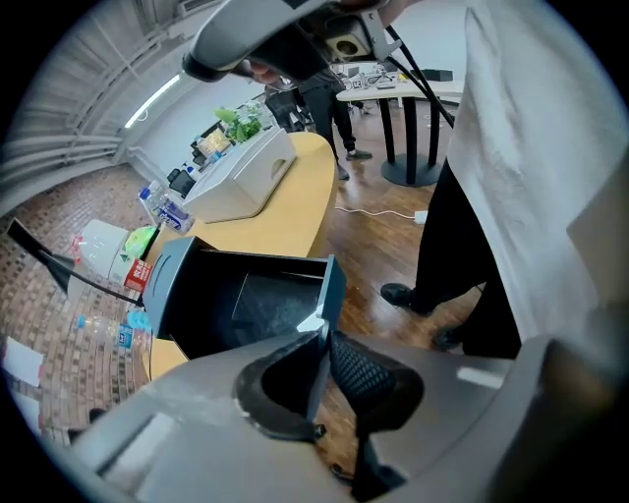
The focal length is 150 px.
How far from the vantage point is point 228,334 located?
0.162 m

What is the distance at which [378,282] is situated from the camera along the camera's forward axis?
2.752 ft

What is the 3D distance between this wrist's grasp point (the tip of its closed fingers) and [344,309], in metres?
0.800

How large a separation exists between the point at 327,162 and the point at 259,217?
15.5cm

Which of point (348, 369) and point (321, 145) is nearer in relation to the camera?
point (348, 369)

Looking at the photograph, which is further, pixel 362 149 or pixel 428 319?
pixel 362 149

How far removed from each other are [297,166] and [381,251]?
80.2 cm

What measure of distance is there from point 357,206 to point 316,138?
2.935ft

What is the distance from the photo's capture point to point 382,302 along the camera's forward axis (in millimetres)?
779

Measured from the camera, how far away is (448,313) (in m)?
0.604

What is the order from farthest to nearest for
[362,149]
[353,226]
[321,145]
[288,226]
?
[362,149]
[353,226]
[321,145]
[288,226]

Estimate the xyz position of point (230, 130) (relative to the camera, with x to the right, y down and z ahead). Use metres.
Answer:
(-0.258, -0.365, 0.325)

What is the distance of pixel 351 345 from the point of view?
0.086 metres

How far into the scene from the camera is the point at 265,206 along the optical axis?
0.824ft

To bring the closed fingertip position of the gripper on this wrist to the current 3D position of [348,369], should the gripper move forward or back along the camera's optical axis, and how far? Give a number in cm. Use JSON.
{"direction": "back", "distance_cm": 2.9}

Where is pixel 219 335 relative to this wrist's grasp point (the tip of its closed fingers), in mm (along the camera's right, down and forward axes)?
(-140, 58, 54)

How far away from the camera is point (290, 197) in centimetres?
23.2

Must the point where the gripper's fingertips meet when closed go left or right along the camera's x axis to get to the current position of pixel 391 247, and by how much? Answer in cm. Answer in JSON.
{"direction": "right", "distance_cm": 46.9}

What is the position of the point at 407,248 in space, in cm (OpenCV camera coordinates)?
(56.6, -3.4, 85.7)

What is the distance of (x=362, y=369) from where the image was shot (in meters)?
0.070

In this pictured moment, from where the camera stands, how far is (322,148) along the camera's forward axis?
281 millimetres

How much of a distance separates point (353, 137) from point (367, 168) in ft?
1.165

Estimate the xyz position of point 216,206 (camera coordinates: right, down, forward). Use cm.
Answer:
(-20.1, -9.3, 25.5)

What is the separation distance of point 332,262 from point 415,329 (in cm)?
82.5

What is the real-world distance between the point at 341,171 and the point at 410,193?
0.683 m

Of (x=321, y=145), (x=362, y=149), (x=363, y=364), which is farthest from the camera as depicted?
(x=362, y=149)

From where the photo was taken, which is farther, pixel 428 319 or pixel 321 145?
pixel 428 319
